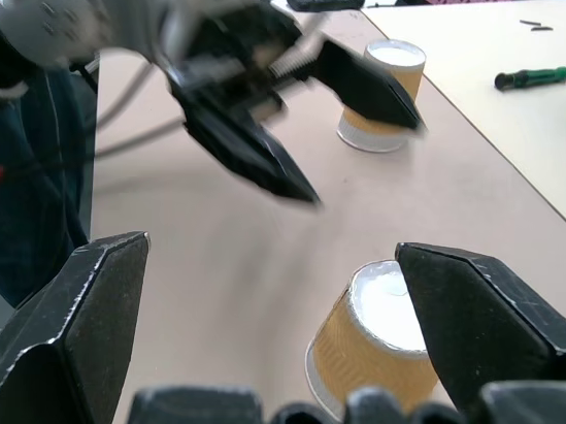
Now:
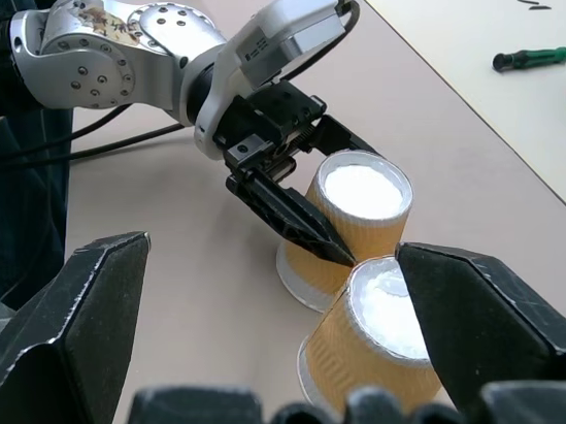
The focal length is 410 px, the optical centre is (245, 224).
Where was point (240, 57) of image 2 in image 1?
moved
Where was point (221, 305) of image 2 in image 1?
[231, 307]
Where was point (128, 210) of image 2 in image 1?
[145, 219]
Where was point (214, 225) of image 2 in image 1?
[226, 233]
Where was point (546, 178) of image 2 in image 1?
[545, 192]
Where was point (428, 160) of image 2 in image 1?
[430, 174]
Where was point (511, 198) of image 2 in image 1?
[511, 211]
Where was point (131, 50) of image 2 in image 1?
moved
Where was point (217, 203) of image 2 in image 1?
[228, 213]
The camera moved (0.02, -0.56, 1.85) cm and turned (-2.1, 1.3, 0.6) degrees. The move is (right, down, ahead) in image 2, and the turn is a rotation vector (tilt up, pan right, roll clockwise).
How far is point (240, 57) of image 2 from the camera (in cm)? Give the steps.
Match in image 1: it moved, so can't triangulate
Estimated depth ~ 21.0 cm
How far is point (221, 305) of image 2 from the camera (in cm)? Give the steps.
Match in image 1: (231, 307)
Lens distortion: small
With the camera's turn undone = (231, 307) rotated by (2.1, -1.3, -0.6) degrees = (223, 292)
Parallax in y = 292 - 305 = -13 px
Pixels from centre = 292 - 224 = 68 px
Depth = (focal length * move down - pixels from centre * move ahead) / parallax = (410 * (-0.56) - 68 * 1.85) / (-13) = (-229.6 - 125.8) / (-13) = -355.4 / (-13) = 27.3 cm
